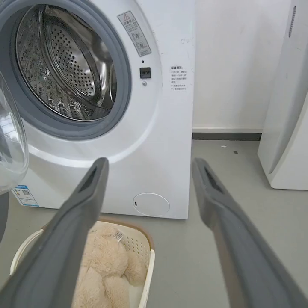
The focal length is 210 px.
camera-to-pixel (162, 187) distance (inches): 24
greater camera distance (pixel (17, 92), pixel (207, 148)): pixel (207, 148)
closer one (pixel (295, 270), pixel (208, 154)): pixel (295, 270)
pixel (138, 219) depth estimate (inches): 28
